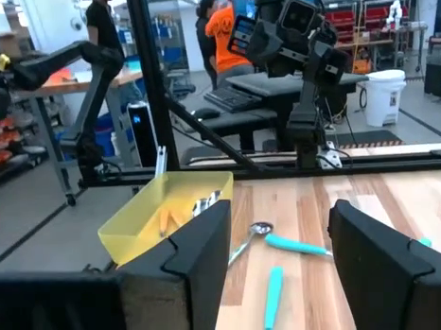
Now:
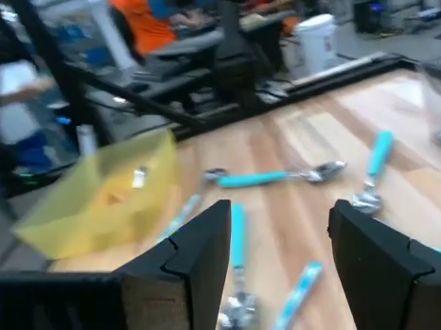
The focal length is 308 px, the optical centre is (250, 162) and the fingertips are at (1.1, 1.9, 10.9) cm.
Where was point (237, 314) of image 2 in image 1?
out of view
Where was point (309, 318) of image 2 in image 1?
out of view
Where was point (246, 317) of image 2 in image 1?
out of view
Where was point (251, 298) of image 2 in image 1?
out of view
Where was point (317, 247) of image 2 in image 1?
[338, 327]
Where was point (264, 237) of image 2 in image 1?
[295, 306]
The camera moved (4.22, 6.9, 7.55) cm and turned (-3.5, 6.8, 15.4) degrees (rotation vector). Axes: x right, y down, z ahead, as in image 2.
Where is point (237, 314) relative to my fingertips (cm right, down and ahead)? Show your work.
In image 1: out of view, so can't triangulate
Estimated depth ~ 26.5 cm
Right of the camera = (x - centre x) * depth / focal length = (237 - 250) * 26.5 / 308 = -1.1 cm
Down from the camera = (y - centre y) * depth / focal length = (314 - 162) * 26.5 / 308 = 13.1 cm
From the fingertips = (right, down, depth) - fingertips = (-1.1, 13.1, 26.5) - (1.1, 1.9, 10.9) = (-2.2, 11.2, 15.6) cm
Between the fingers? no
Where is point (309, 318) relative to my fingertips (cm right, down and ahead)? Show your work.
In image 1: out of view, so can't triangulate
Estimated depth ~ 26.0 cm
Right of the camera = (x - centre x) * depth / focal length = (309 - 250) * 26.0 / 308 = 5.0 cm
Down from the camera = (y - centre y) * depth / focal length = (318 - 162) * 26.0 / 308 = 13.2 cm
From the fingertips = (right, down, depth) - fingertips = (5.0, 13.2, 26.0) - (1.1, 1.9, 10.9) = (3.9, 11.3, 15.1) cm
Between the fingers? no
